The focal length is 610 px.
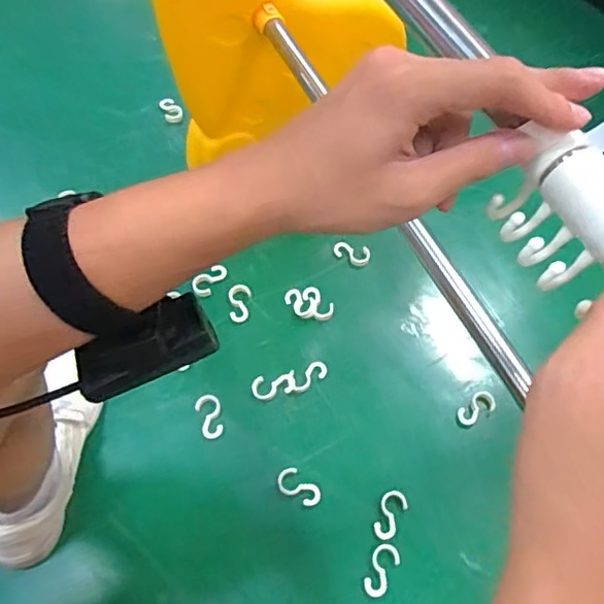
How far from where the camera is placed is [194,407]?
34.62 inches

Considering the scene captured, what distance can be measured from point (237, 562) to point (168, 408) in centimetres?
22.0

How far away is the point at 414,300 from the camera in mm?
936

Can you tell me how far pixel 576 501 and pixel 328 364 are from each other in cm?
72.5

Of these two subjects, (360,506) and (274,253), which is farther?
(274,253)

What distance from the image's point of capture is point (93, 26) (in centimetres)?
136.6

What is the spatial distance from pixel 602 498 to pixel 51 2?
1538mm

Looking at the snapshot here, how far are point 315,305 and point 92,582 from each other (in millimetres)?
459

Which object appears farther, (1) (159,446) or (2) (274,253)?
(2) (274,253)

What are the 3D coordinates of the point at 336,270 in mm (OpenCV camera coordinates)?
(58, -52, 994)

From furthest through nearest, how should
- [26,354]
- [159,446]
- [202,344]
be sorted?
[159,446] > [202,344] > [26,354]

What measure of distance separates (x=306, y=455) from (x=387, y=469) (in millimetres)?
110

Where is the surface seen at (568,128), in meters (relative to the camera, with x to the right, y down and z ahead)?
(0.115, -0.075, 0.251)

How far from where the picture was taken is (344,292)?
0.97 m

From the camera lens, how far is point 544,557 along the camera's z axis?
18.6cm

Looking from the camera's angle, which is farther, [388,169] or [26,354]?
[26,354]

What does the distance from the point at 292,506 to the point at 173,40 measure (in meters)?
0.60

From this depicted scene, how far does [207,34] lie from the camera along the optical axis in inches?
28.41

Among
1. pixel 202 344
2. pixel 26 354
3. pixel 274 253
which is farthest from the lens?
pixel 274 253

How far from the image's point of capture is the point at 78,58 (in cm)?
133.1

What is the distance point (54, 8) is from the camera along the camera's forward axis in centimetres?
136.7

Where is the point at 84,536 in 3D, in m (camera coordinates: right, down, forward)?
(-0.268, 0.289, 0.813)

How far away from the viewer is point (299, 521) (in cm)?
81.8
